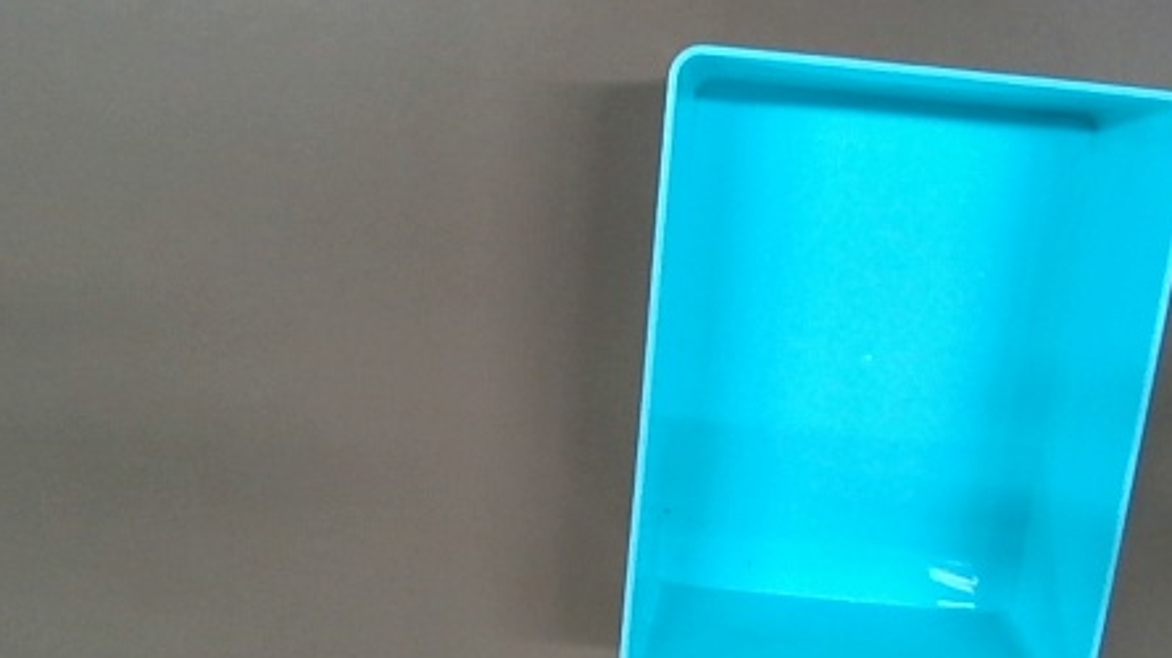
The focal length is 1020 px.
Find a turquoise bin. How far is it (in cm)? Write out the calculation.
Position in the image: (912, 264)
Endpoints: (646, 365), (1145, 408)
Apparent size = √((1145 − 646)² + (408 − 365)²) = 501 px
Actual size ≈ 24.4 cm
Distance = focal length × actual size / apparent size = 1020 × 24.4 / 501 = 49.7 cm
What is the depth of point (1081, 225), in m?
0.525
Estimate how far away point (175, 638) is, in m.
0.593
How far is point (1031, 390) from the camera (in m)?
0.549
